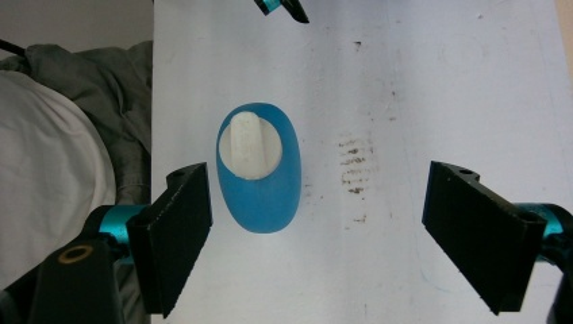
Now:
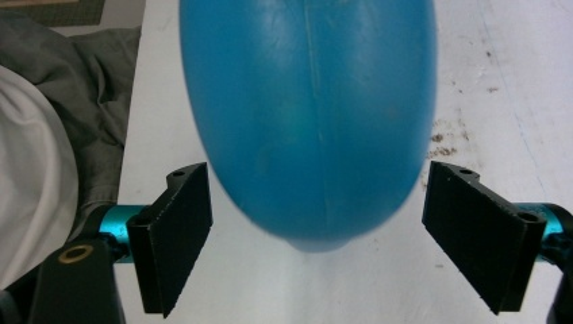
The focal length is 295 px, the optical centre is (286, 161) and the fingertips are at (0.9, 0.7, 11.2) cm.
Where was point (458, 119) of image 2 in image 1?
[368, 139]
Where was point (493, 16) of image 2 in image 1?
[400, 65]
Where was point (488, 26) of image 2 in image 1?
[396, 72]
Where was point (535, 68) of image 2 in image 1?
[420, 104]
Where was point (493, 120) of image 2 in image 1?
[390, 140]
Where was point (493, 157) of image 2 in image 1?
[386, 164]
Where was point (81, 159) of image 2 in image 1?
[112, 154]
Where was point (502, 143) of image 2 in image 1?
[392, 155]
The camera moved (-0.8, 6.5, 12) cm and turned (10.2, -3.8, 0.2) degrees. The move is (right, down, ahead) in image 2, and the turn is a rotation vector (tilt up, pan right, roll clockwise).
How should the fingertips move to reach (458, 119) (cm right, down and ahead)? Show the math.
Same point in image 1: (368, 139)
Lens distortion: small
Corrected for the turn = (368, 139) rotated by (-10.2, 3.8, -0.2) degrees = (390, 191)
Disparity in y = 191 - 119 = 72 px
Pixels from centre = 191 - 161 = 30 px
Depth = (focal length × move down - pixels from centre × move ahead) / disparity = (295 × 6.5 - 30 × 12) / 72 = (1917.5 - 360) / 72 = 1557.5 / 72 = 21.6 cm
Right of the camera = (x - centre x) × depth / focal length = (458 - 286) × 21.6 / 295 = 12.6 cm
Down from the camera = (y - centre y) × depth / focal length = (119 - 161) × 21.6 / 295 = -3.1 cm
Offset = (right, down, depth) - fingertips = (12.6, -3.1, 21.6) - (0.9, 0.7, 11.2) = (11.7, -3.8, 10.4) cm
If I closed now, would that point be between the fingertips? no
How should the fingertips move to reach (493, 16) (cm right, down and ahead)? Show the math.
Same point in image 1: (400, 65)
Lens distortion: small
Corrected for the turn = (400, 65) rotated by (-10.2, 3.8, -0.2) degrees = (418, 118)
Disparity in y = 118 - 16 = 102 px
Pixels from centre = 118 - 161 = -43 px
Depth = (focal length × move down - pixels from centre × move ahead) / disparity = (295 × 6.5 - (-43) × 12) / 102 = (1917.5 - (-516)) / 102 = 2433.5 / 102 = 23.9 cm
Right of the camera ≈ 17.0 cm
Down from the camera ≈ -11.9 cm
Offset = (right, down, depth) - fingertips = (17.0, -11.9, 23.9) - (0.9, 0.7, 11.2) = (16.1, -12.6, 12.7) cm
If I closed now, would that point be between the fingertips? no
